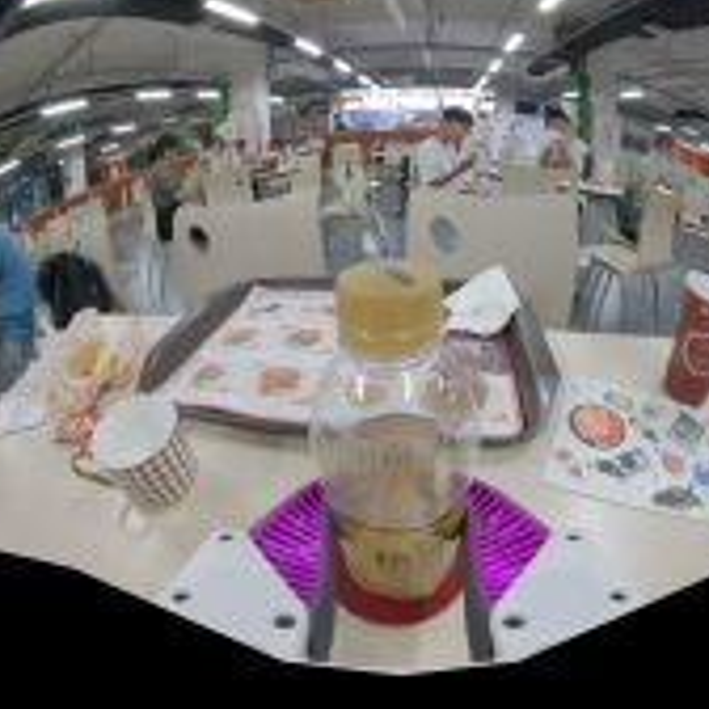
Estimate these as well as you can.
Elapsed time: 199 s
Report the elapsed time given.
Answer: 199 s
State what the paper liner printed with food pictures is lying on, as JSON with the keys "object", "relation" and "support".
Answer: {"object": "printed paper liner", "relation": "on", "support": "tray"}
What's the camera depth reading for pixel (293, 170), in m? Answer in JSON.
Answer: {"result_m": 2.487}
How far is the tray at (289, 369) from me, looking through this camera, in m? Answer in JSON.
Answer: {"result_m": 0.372}
I'd like the distance from the camera to pixel (356, 208). Measure in m. Answer in JSON.
Answer: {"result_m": 2.483}
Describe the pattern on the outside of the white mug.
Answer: It has a repeating pattern of small dark marks arranged in rows.
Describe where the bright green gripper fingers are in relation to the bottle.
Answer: The gripper fingers are purple, not green, and they are on either side of the bottle.
From this vantage point, how far off is the red paper cup at (702, 343), in m? Answer in JSON.
Answer: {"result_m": 0.227}
